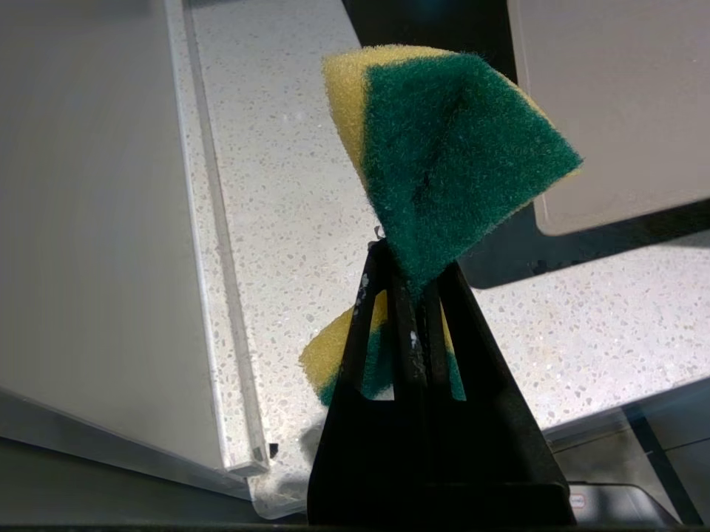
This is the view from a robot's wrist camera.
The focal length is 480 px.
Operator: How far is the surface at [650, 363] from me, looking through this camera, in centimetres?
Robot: The depth is 32.7 centimetres.
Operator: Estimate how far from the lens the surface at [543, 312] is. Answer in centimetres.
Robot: I'd say 34.8 centimetres.
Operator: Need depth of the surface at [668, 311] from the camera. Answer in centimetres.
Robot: Looks like 34.6 centimetres.
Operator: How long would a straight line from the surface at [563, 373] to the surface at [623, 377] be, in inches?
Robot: It's about 1.6 inches.
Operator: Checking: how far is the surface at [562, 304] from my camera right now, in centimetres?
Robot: 35.1 centimetres from the camera.
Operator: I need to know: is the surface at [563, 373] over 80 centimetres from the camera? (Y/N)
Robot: N
